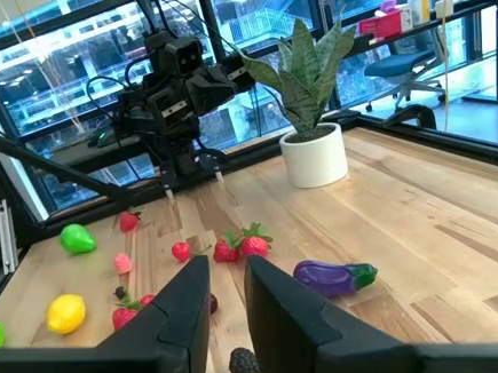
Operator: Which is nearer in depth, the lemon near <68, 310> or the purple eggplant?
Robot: the purple eggplant
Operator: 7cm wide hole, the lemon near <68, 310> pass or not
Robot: yes
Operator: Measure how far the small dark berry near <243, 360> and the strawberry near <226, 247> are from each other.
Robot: 17.8cm
